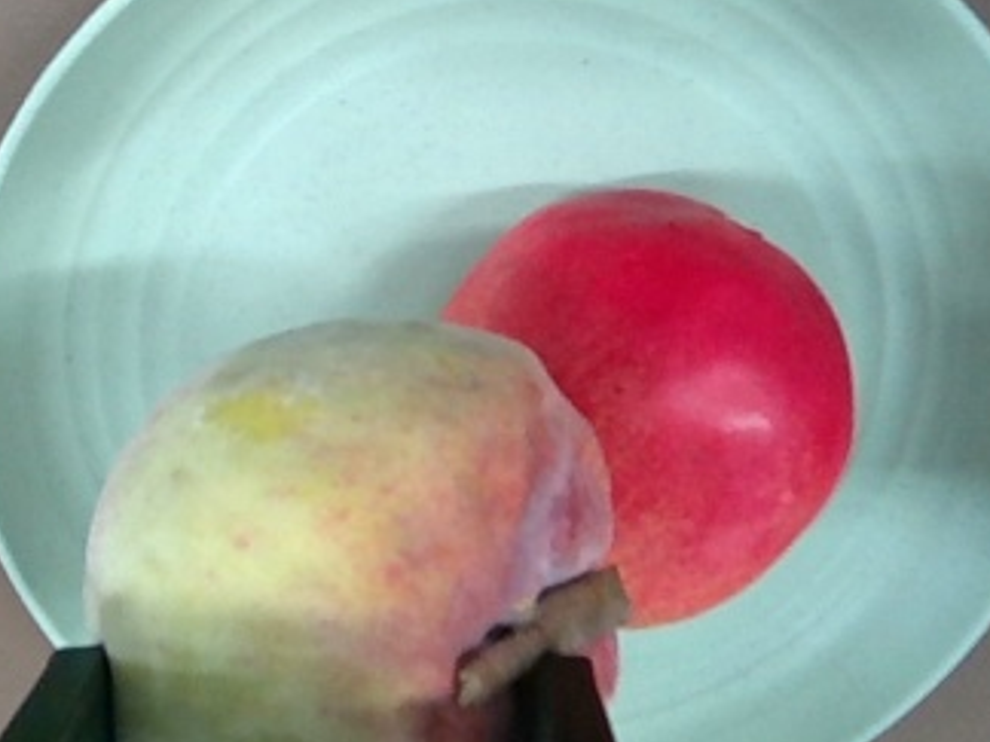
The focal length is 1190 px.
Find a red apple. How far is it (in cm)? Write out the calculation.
Location: (692, 389)
Endpoints: (568, 196), (783, 551)
Size in pixels = sqrt((783 - 568)**2 + (551 - 196)**2) = 415 px
True size ~ 7.1 cm
Depth = focal length * true size / size in pixels = 1190 * 7.1 / 415 = 20.4 cm
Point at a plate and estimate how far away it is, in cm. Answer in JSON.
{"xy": [432, 47], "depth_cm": 23.2}
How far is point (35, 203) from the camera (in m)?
0.23
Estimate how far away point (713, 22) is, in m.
0.23
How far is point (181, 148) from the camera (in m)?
0.24
